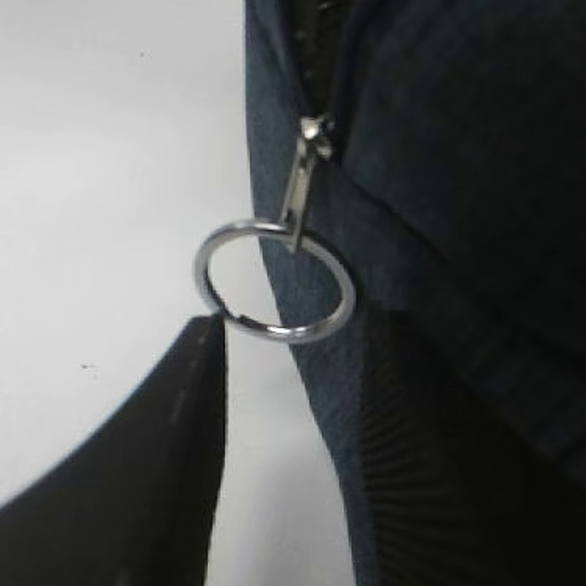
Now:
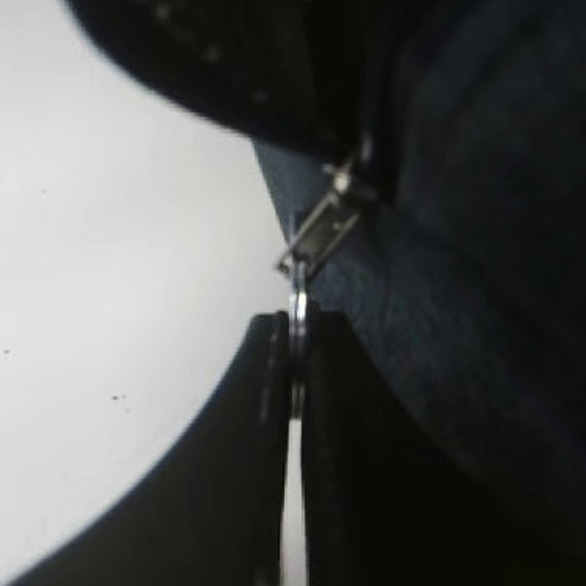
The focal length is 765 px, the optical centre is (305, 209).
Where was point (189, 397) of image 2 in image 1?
[148, 367]
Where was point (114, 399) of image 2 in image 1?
[80, 365]
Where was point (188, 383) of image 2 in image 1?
[147, 356]
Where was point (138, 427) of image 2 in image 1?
[100, 388]
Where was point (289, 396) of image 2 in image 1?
on the gripper
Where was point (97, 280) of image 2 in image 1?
[70, 270]
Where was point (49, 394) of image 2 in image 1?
[21, 358]
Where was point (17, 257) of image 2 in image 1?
out of view
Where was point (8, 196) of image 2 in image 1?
out of view
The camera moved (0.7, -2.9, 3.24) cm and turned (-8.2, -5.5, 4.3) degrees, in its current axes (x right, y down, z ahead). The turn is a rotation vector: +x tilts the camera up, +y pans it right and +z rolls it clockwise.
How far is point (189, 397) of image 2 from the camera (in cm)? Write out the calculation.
Same point in image 1: (148, 367)
Lens distortion: small
With the camera's turn undone = (148, 367) rotated by (8.2, 5.5, -4.3) degrees = (233, 262)
Parallax in y = 262 − 397 = -135 px
Pixels from centre = 262 − 209 = 53 px
Depth = (focal length × move down − pixels from centre × move ahead) ÷ parallax = (765 × (-2.9) − 53 × 3.24) ÷ (-135) = (-2218.5 − 171.72) ÷ (-135) = -2390.22 ÷ (-135) = 17.7 cm
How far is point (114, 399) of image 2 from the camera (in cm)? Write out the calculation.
Same point in image 1: (80, 365)
Lens distortion: small
With the camera's turn undone = (80, 365) rotated by (8.2, 5.5, -4.3) degrees = (169, 264)
Parallax in y = 264 − 399 = -135 px
Pixels from centre = 264 − 209 = 55 px
Depth = (focal length × move down − pixels from centre × move ahead) ÷ parallax = (765 × (-2.9) − 55 × 3.24) ÷ (-135) = (-2218.5 − 178.2) ÷ (-135) = -2396.7 ÷ (-135) = 17.8 cm
